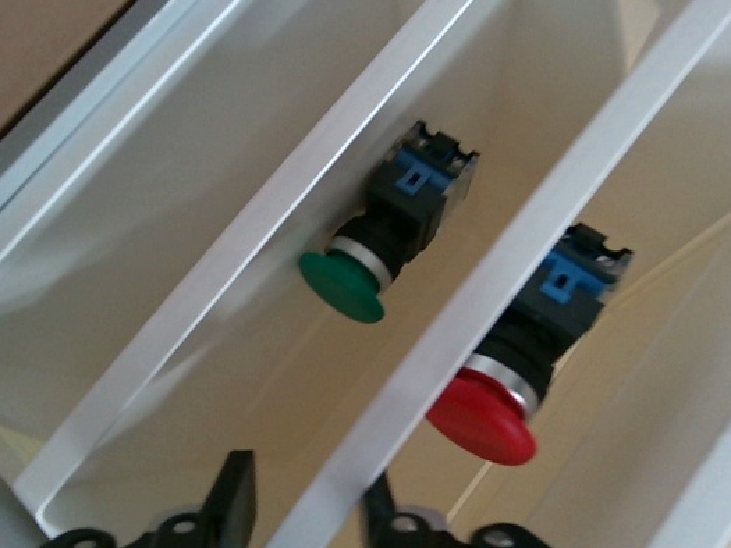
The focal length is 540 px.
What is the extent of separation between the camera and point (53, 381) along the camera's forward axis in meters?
0.20

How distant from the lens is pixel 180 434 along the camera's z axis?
19.8 cm

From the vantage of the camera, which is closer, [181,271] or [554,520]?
[554,520]

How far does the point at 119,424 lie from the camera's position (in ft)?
0.50

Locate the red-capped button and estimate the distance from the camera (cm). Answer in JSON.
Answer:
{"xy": [482, 417], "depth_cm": 16.5}

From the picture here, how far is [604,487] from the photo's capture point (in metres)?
0.17

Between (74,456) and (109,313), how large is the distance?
0.263ft

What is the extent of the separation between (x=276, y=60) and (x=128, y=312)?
0.393 ft

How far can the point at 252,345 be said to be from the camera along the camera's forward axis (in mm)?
210

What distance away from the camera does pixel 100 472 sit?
0.16 m

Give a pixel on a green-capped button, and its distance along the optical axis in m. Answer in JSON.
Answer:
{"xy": [343, 285], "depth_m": 0.195}

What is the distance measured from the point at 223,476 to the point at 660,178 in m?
0.22

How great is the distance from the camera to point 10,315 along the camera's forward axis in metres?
0.18

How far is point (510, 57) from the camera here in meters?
0.24

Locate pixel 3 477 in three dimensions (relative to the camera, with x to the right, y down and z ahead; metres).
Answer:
(-0.106, 0.060, 0.151)

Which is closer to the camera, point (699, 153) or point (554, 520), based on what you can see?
point (554, 520)

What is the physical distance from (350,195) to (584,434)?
131 millimetres

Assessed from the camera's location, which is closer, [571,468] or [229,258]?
[229,258]

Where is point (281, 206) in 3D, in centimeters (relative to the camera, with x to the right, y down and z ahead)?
(-2.5, -2.0, 16.1)
